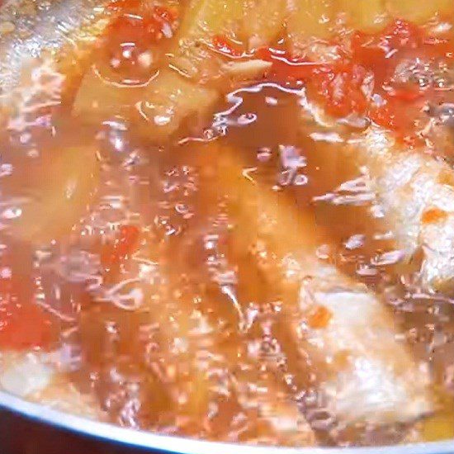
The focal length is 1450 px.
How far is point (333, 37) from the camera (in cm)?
46.6
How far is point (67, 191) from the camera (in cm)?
42.3
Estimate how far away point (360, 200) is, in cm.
42.4
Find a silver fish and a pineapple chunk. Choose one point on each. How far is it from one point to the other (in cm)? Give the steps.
Silver fish: at (328, 311), depth ≈ 39.1 cm
Pineapple chunk: at (144, 102), depth ≈ 44.8 cm
Gap in the image plane ≈ 8.1 cm
Depth gap = 44.8 - 39.1 = 5.7 cm
Straight-line distance = √(gap in the image plane² + depth gap²) = √(8.1² + 5.7²) = 9.9 cm
